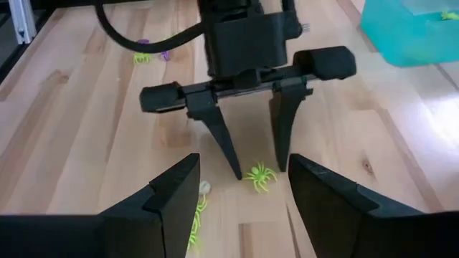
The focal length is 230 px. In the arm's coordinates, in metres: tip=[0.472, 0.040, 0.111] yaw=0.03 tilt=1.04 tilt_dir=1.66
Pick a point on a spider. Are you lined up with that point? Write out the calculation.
Spider: at (259, 174)
Where the gripper would land if it went straight down: (252, 231)
Offset right in the picture: about 0.010 m
Offset up in the picture: about 0.050 m
Picture right, in the arm's axes = (cos(yaw), sin(yaw)) = (cos(0.03), sin(0.03)) = (1.000, 0.030)
Picture up, in the arm's axes = (-sin(yaw), cos(yaw)) = (-0.030, 1.000)
Move = offset right * picture right + offset up * picture up = 0.010 * (1.000, 0.030) + 0.050 * (-0.030, 1.000) = (0.009, 0.050) m
New position = tip + move = (0.472, 0.040) + (0.009, 0.050) = (0.481, 0.090) m
Distance to move = sqrt(0.009^2 + 0.050^2) = 0.051 m
Lined up (within 0.02 m)? 0.051 >= 0.02, so no
